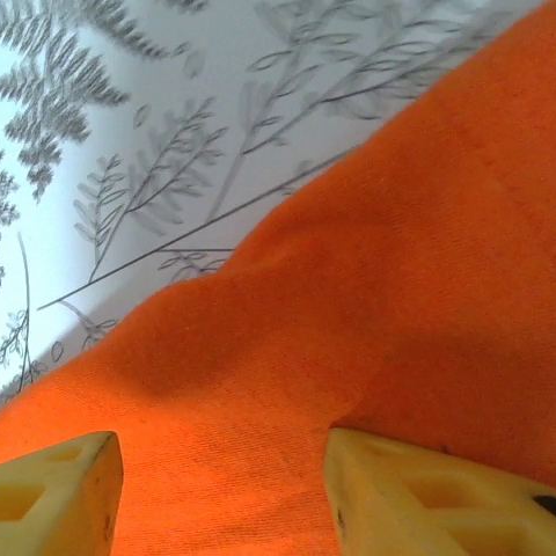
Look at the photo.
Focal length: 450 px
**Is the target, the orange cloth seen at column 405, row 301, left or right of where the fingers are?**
right

